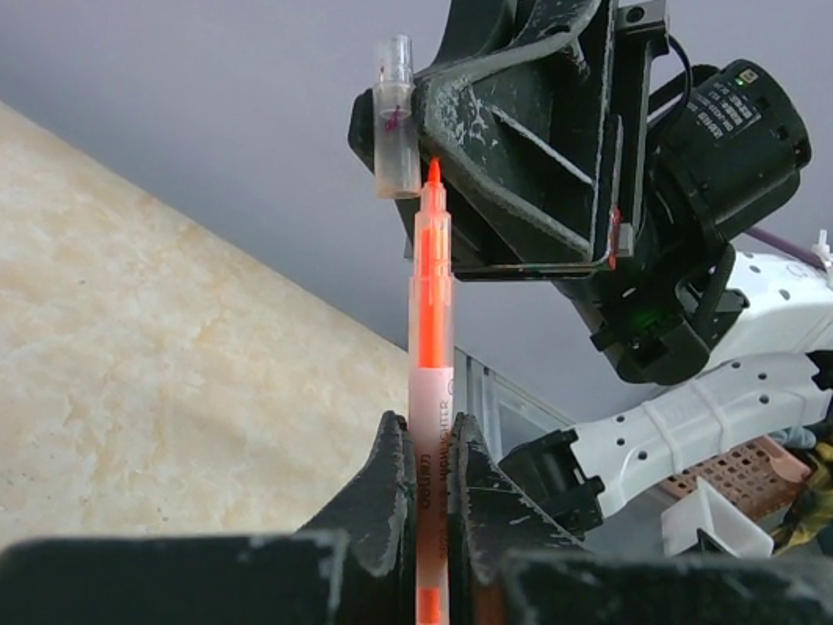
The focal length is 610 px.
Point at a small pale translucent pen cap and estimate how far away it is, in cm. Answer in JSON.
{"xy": [396, 138], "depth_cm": 12.5}
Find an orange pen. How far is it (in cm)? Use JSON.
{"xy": [431, 321], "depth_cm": 12.8}
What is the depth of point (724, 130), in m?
0.252
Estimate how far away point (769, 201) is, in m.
0.274
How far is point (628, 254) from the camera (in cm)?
18.9
